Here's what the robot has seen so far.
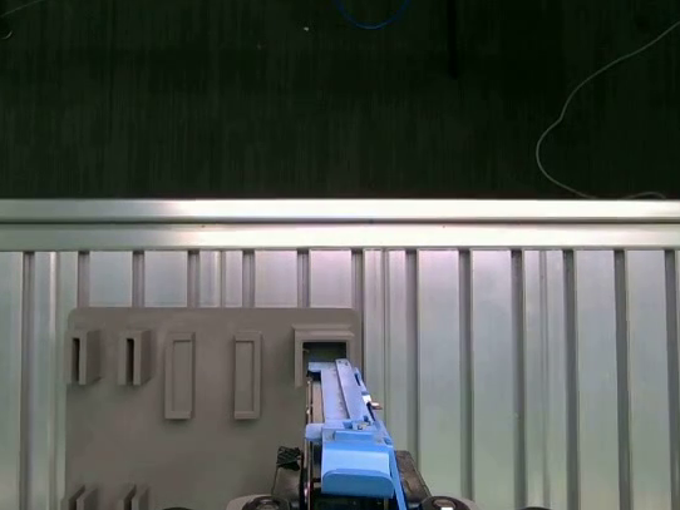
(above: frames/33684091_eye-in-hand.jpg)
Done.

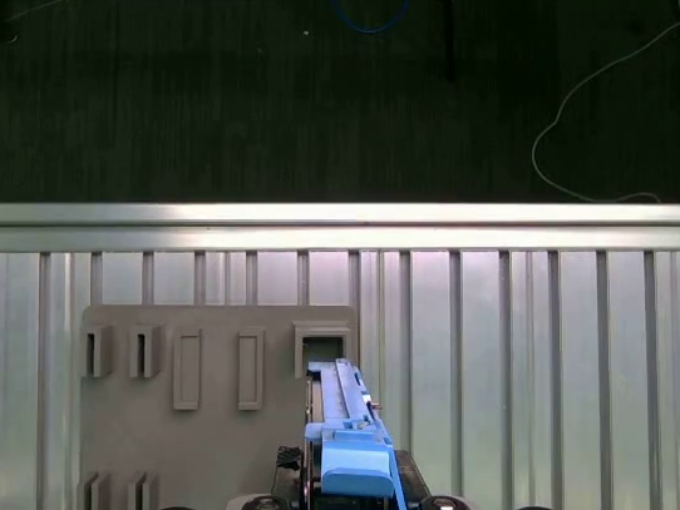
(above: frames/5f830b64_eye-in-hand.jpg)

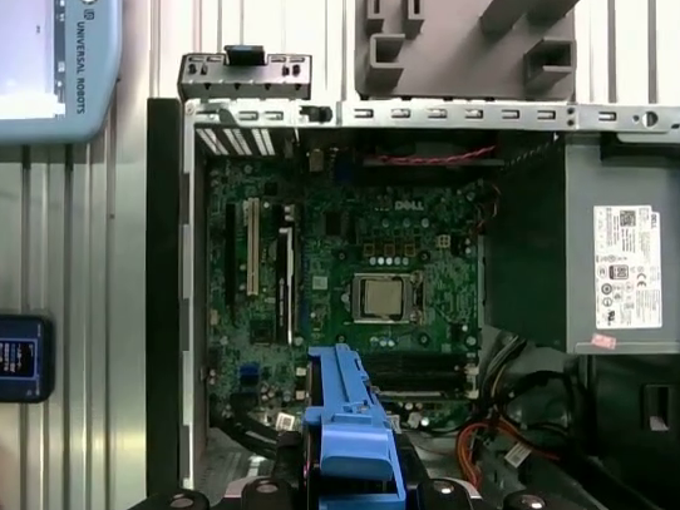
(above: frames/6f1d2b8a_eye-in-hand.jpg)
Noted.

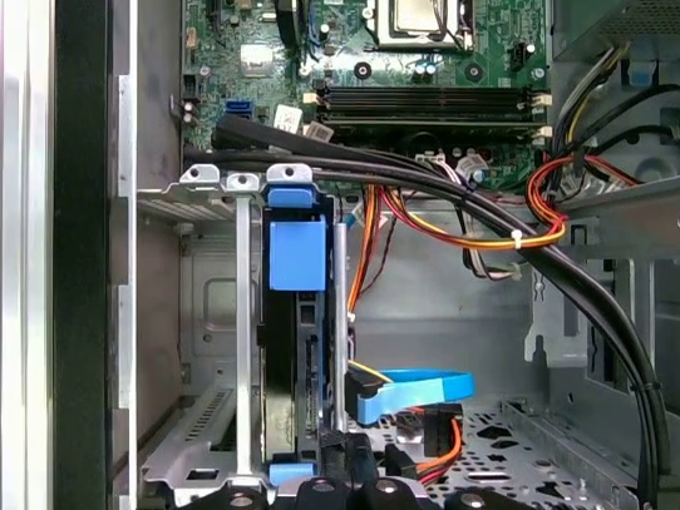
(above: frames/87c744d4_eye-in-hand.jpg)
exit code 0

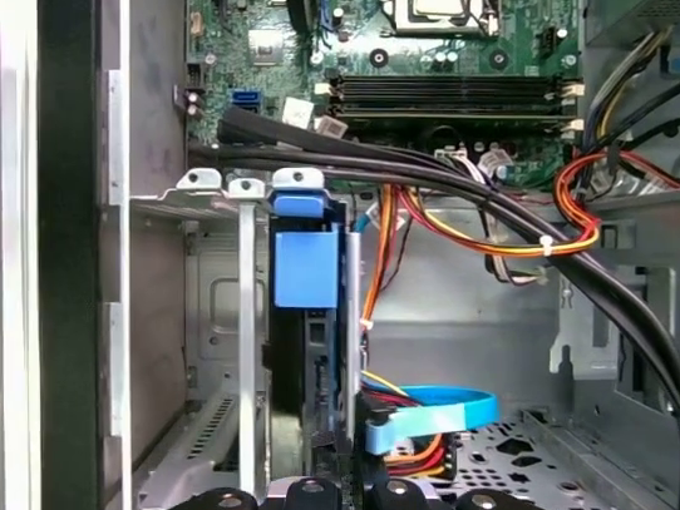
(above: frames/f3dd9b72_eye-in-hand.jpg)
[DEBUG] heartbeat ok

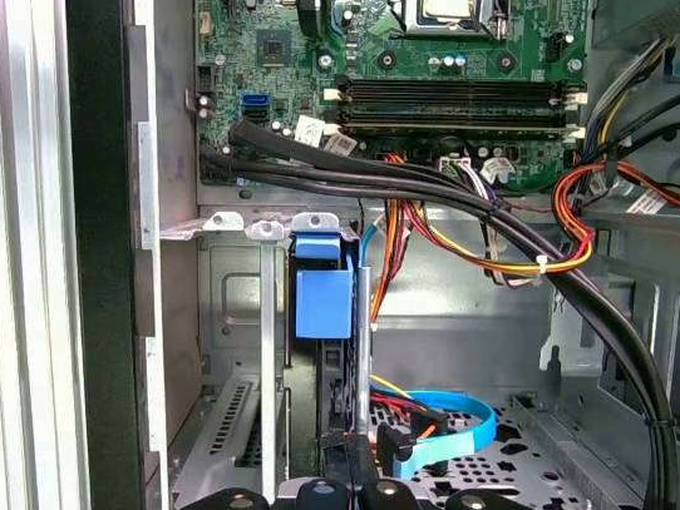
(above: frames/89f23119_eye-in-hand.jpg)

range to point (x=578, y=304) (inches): 10
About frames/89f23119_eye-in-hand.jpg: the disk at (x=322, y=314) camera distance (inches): 7
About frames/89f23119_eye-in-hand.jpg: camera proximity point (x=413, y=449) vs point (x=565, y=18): point (x=413, y=449)
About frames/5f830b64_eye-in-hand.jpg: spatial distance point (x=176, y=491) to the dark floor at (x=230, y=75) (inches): 41
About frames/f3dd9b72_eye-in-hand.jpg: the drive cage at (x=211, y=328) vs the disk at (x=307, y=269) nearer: disk
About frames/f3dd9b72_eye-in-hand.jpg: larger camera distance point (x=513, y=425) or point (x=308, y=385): point (x=513, y=425)
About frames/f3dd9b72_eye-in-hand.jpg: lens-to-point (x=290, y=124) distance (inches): 9
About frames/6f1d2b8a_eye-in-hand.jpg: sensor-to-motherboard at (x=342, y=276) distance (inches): 18
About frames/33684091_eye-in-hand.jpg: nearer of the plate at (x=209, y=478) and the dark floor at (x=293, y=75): plate
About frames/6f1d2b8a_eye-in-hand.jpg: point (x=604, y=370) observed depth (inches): 17
